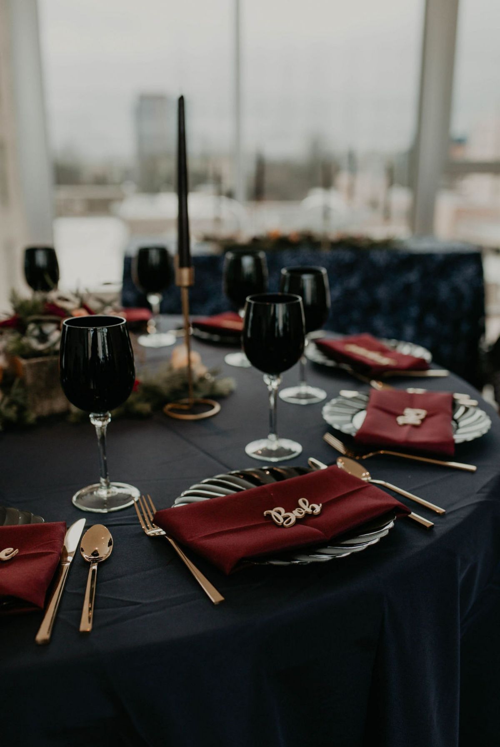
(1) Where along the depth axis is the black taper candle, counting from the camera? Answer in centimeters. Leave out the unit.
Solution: 123.3
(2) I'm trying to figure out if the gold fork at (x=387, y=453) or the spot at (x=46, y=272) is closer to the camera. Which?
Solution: gold fork at (x=387, y=453)
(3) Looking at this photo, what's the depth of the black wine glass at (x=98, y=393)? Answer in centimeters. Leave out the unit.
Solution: 103.0
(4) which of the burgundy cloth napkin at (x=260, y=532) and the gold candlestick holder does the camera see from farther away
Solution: gold candlestick holder
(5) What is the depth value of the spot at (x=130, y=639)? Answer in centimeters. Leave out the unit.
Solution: 88.4
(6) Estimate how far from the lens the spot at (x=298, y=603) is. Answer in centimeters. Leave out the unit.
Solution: 92.3
